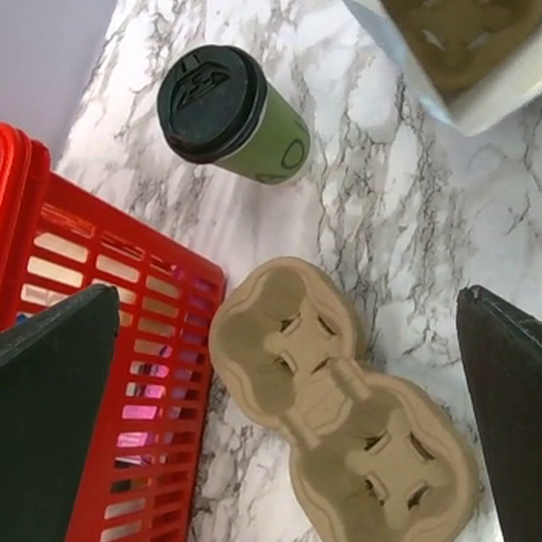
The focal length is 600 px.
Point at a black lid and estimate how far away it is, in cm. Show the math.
Location: (212, 92)
Opposite edges: (169, 142), (253, 59)
Span in the image = √((253 - 169)² + (142 - 59)²) = 118 px
True span ≈ 8.5 cm
Depth = focal length · true span / span in the image = 600 · 8.5 / 118 = 43.2 cm
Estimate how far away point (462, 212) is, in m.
0.440
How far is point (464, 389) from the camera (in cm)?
40.7
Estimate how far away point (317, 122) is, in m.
0.524
